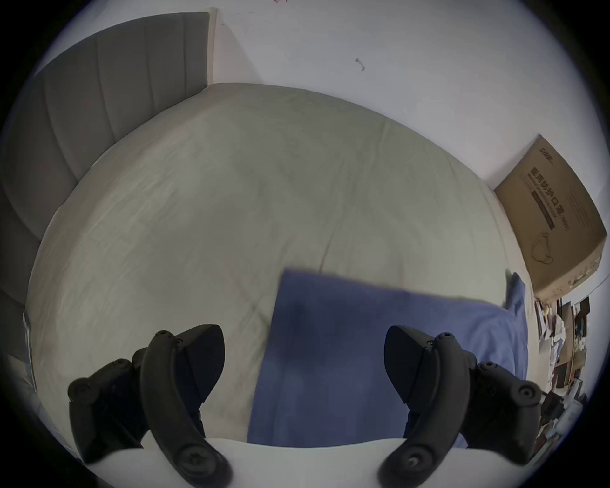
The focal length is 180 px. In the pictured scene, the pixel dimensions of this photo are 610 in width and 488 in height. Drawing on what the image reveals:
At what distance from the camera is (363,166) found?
285 millimetres

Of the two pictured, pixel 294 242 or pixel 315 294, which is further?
pixel 294 242

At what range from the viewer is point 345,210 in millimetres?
221

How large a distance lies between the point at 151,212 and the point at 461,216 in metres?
0.550

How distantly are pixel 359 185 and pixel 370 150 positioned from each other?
14.1cm

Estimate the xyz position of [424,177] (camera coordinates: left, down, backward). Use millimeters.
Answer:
(-269, -152, -331)

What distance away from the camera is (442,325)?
166mm

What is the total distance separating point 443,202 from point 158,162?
537mm

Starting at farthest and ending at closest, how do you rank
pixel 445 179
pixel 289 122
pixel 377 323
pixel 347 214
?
pixel 445 179, pixel 289 122, pixel 347 214, pixel 377 323

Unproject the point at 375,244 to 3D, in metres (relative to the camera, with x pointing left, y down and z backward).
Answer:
(-0.083, -0.001, -0.205)

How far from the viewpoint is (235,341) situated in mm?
128

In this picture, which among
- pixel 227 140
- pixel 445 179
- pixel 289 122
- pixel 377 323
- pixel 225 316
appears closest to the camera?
pixel 225 316

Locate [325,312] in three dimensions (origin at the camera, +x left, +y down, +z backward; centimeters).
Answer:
(-1.8, 6.0, -15.5)

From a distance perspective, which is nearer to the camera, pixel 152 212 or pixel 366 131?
pixel 152 212

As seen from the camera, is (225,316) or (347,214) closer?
(225,316)

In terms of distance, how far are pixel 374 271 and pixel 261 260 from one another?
119 mm

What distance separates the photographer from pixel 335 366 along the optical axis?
12.8cm

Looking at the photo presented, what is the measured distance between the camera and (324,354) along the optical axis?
133 millimetres

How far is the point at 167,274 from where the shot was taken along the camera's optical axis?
140 millimetres

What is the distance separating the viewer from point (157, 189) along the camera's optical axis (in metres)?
0.184

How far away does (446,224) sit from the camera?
0.867 ft

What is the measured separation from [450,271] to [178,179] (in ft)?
1.352

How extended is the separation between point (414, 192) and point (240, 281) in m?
0.318
